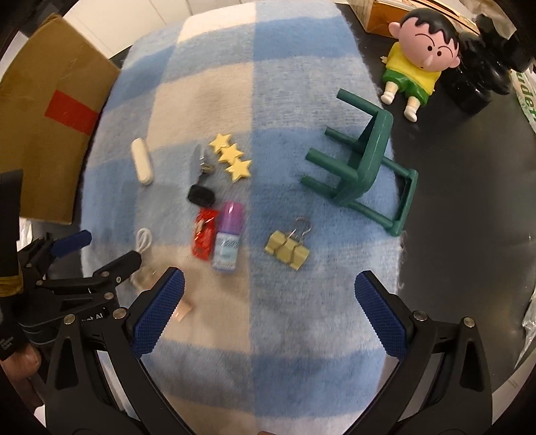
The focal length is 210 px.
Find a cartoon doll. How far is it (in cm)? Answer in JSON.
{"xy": [417, 71], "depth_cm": 13.6}
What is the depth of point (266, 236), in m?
0.169
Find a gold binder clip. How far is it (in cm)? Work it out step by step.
Location: (289, 250)
Opposite edges: (280, 260), (306, 219)
Apparent span = √((306 - 280)² + (260 - 219)²) = 49 px
Physical span ≈ 3.9 cm
Distance from the camera = focal length · physical span / apparent span = 210 · 3.9 / 49 = 16.7 cm
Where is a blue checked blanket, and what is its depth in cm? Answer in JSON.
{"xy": [278, 349], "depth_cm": 15.6}
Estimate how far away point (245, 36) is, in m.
0.201
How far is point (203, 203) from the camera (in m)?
0.166
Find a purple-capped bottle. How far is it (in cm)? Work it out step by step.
Location: (231, 213)
Opposite edges: (223, 271), (233, 202)
Apparent span = √((233 - 223)² + (271 - 202)²) = 70 px
Physical span ≈ 5.6 cm
Distance from the camera = focal length · physical span / apparent span = 210 · 5.6 / 70 = 16.8 cm
